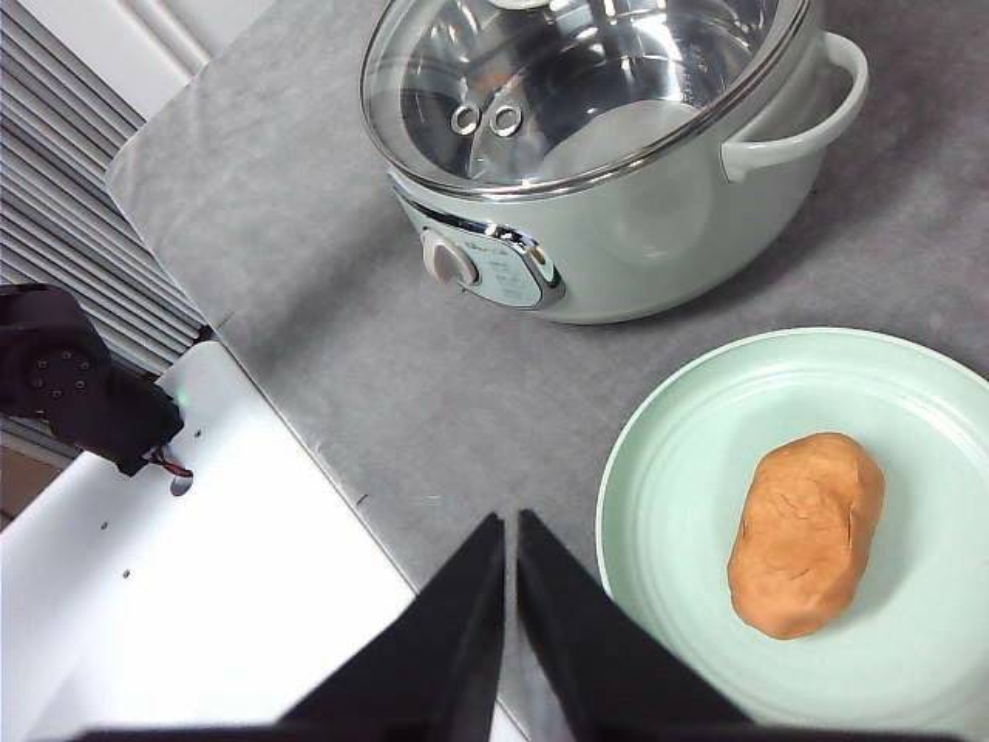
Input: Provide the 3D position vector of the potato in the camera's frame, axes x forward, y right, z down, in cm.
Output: 28.9, 12.5, 5.8
